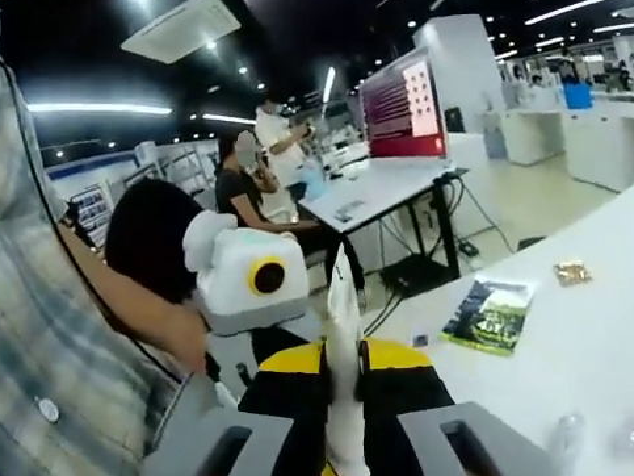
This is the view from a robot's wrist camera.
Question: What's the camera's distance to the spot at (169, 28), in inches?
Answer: 63.4

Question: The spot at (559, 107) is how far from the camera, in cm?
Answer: 191.2

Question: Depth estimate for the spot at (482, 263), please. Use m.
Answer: 1.576

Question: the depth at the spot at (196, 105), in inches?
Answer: 183.4

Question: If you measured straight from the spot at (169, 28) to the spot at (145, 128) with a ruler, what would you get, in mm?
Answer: 3233

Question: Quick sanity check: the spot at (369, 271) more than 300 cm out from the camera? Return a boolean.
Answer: false

